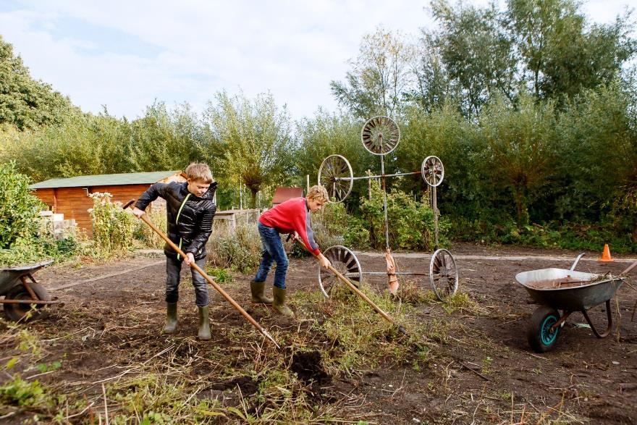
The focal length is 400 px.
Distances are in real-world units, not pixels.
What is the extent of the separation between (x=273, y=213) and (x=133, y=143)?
2010 cm

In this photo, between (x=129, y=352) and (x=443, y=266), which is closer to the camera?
(x=129, y=352)

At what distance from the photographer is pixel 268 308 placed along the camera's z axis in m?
4.88

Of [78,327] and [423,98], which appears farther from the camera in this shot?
[423,98]

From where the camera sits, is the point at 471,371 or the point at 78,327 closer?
the point at 471,371

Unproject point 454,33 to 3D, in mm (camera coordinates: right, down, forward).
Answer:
(6515, -8582, 19375)

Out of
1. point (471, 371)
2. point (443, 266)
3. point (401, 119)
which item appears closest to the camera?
point (471, 371)

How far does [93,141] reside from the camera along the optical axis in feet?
73.4

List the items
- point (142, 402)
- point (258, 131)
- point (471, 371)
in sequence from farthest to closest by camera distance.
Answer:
point (258, 131) > point (471, 371) > point (142, 402)

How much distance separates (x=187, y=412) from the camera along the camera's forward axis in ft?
8.20

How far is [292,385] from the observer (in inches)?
113

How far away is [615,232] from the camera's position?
420 inches

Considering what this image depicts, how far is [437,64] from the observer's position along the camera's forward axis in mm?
19984

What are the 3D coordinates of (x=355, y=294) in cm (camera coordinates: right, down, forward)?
(46, 103, 506)

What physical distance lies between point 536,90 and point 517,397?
1781cm

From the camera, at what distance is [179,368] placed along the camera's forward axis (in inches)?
124

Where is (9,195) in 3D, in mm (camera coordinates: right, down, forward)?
(-6217, -334, 8109)

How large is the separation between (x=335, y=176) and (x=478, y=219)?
7810mm

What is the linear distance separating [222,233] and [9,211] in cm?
419

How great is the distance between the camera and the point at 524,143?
1115 centimetres

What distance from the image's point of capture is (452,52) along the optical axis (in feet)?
63.3

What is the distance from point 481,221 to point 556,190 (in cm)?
220

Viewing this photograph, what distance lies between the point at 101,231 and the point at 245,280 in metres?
4.81
